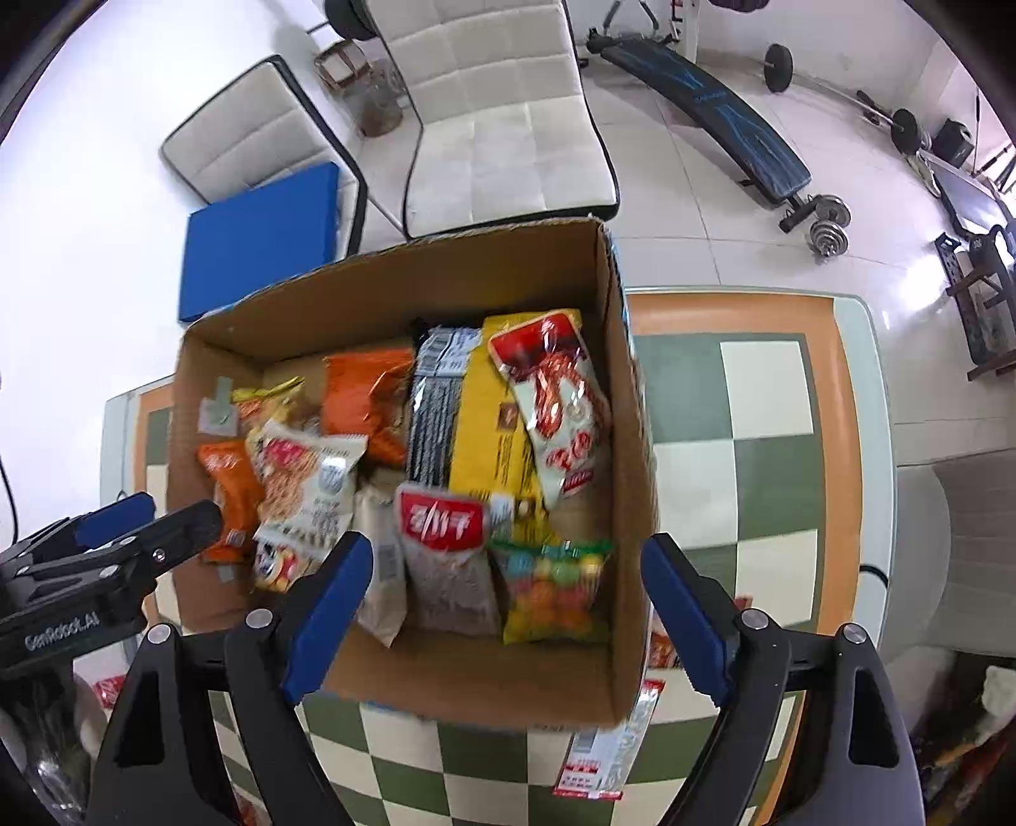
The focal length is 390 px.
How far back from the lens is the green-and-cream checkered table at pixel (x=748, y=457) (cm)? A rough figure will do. 25 cm.
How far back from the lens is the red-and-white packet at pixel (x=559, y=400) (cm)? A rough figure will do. 22 cm.
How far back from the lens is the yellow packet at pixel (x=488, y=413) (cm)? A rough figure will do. 23 cm.
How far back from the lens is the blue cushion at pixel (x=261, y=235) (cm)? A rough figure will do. 66 cm.
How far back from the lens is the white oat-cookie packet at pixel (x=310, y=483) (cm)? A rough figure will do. 25 cm.
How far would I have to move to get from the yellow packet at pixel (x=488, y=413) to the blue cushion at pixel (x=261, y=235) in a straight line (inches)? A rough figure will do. 31 in
